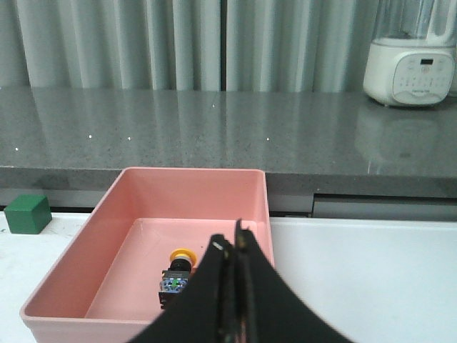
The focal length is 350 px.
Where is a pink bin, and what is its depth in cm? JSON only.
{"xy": [108, 207], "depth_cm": 51.8}
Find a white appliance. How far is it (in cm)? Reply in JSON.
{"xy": [408, 64], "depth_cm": 90.7}
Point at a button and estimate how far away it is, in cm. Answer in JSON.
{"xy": [177, 273], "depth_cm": 46.3}
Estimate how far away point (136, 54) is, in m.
1.17
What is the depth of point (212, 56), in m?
1.15
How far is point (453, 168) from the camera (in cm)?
62.7
